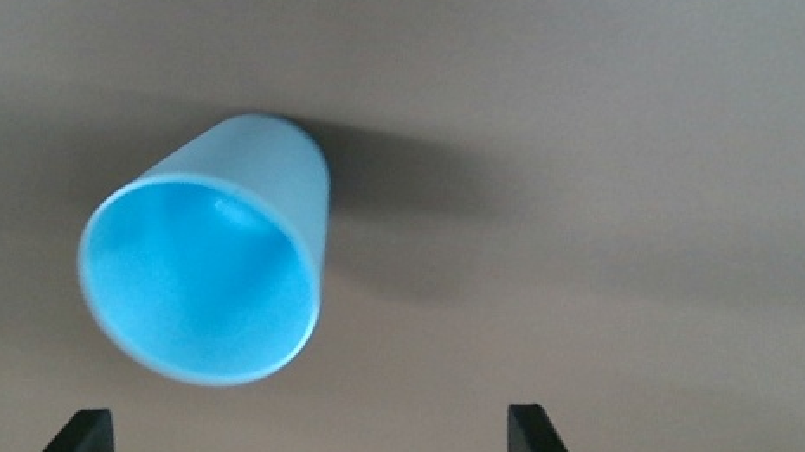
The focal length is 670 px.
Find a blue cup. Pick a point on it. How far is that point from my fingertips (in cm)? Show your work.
Where the fingertips would meet: at (313, 414), depth ~ 16.4 cm
Blue cup: at (201, 255), depth ~ 27.4 cm
Ahead = object depth - fingertip depth = 27.4 - 16.4 = 11.0 cm
Right of the fingertips ~ -5.3 cm
Down from the fingertips ~ -2.5 cm
Distance = sqrt(ahead**2 + right**2 + down**2) = sqrt(11.0**2 + (-5.3)**2 + (-2.5)**2) = 12.5 cm
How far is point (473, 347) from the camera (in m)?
0.312
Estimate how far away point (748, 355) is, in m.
0.294
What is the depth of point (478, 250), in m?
0.291
